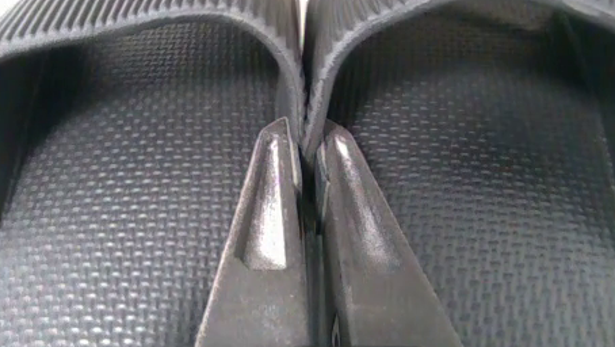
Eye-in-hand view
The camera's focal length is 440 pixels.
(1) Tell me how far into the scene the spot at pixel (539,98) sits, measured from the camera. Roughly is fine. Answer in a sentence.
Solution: It's 22 centimeters away.
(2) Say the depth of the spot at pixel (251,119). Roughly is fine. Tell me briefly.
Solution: Approximately 21 centimeters.
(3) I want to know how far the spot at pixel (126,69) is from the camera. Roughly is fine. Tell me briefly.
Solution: 22 centimeters or so.
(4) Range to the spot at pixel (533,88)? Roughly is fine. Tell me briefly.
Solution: Roughly 22 centimeters from the viewpoint.
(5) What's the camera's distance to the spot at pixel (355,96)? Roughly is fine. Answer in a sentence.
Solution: That's 21 centimeters.
